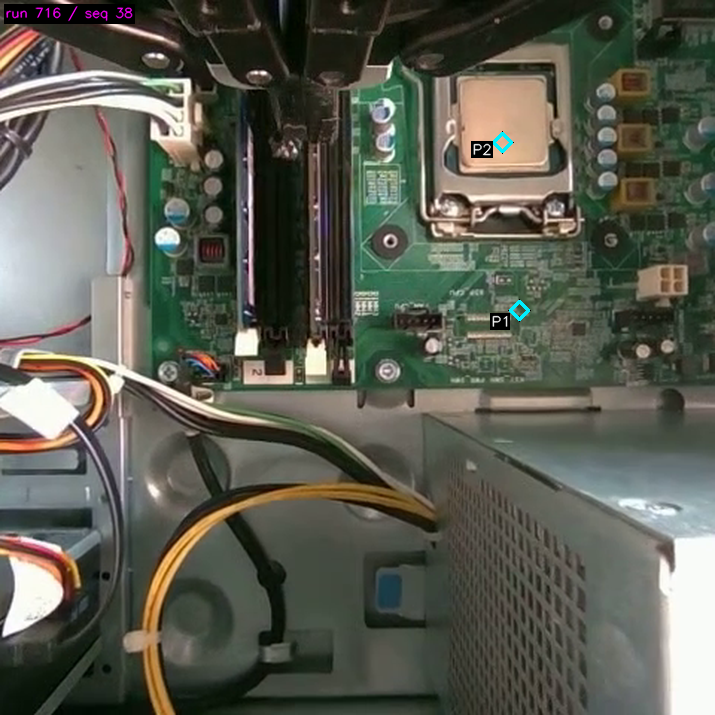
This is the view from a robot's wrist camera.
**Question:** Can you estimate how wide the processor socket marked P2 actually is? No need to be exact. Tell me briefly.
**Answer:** Something like 31 mm.

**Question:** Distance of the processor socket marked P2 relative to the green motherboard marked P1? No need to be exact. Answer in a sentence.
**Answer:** I get 56 mm.

